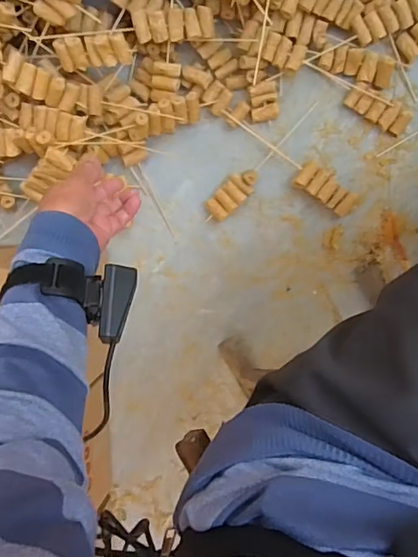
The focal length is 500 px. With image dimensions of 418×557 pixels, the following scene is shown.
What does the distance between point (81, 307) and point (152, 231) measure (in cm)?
33.2

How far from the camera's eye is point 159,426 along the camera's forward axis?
81.5 centimetres

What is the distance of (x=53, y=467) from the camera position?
0.309m

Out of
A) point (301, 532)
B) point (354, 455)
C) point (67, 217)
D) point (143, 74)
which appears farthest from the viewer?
point (143, 74)

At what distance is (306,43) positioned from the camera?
0.645 m

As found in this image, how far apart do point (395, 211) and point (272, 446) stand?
44.2cm

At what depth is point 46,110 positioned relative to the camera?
26.47 inches

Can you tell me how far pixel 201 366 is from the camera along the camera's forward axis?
783mm

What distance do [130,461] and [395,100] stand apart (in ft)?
2.279

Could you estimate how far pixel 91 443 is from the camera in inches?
30.36

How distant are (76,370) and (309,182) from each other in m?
0.426

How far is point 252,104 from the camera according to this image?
67.8 cm

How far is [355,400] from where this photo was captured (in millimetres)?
330

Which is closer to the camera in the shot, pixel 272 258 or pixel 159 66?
pixel 159 66

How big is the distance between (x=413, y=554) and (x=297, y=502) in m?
0.073

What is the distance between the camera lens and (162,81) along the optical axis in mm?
681

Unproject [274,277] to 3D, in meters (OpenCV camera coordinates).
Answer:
(0.100, -0.003, 0.741)

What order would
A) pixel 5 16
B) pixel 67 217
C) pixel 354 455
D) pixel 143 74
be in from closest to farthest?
1. pixel 354 455
2. pixel 67 217
3. pixel 5 16
4. pixel 143 74

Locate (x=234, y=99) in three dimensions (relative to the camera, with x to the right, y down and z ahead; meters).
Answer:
(0.036, -0.253, 0.684)

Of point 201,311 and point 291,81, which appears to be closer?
point 291,81

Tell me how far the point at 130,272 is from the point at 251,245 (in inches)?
11.87

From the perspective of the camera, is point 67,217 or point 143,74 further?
point 143,74

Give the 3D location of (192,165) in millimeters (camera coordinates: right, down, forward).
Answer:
(-24, -167, 729)
